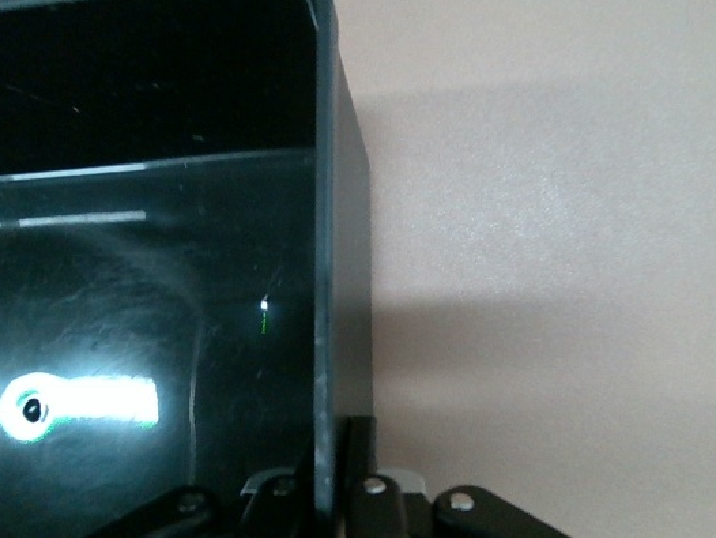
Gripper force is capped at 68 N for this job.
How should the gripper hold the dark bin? Pinch its thin side wall between the fingers and keep it level so it doesn't tip.
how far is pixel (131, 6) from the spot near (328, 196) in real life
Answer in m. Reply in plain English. About 0.069 m apart.
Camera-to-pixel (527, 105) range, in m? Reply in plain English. Estimated at 0.222 m.
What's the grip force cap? 68 N
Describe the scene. A dark, glossy, open container with straight sides fills the left of the view, with bright reflections and light scratches inside it. To the right is a plain, pale beige surface with soft shadows. Black gripper fingers with metal screws reach in from the bottom edge, on either side of the container's wall.
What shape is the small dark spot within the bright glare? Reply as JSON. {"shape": "round"}
